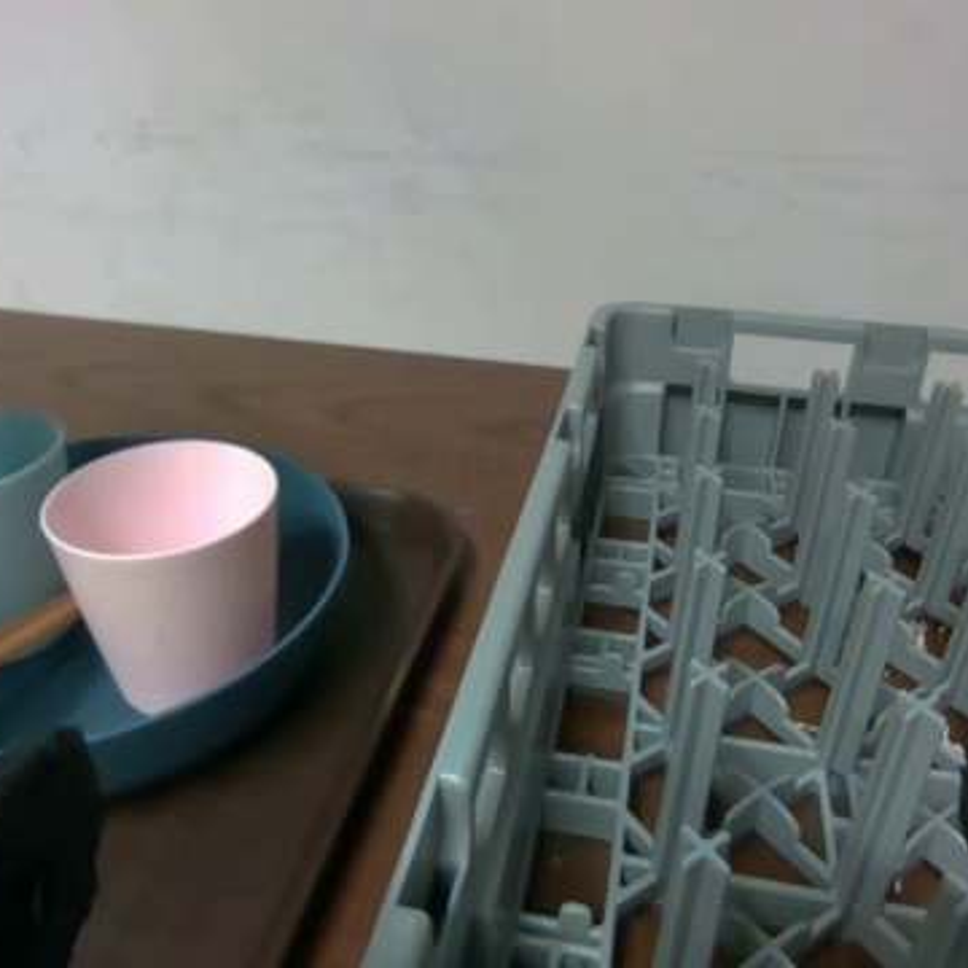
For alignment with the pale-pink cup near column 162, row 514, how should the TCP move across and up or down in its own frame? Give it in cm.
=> Shift 13.1cm to the left and 7.5cm down.
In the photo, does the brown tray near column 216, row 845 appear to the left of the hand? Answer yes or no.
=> yes
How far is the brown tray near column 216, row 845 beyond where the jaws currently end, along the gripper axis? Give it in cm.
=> It's 13.5cm.
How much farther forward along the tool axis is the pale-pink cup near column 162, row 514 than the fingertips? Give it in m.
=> Something like 0.217m.
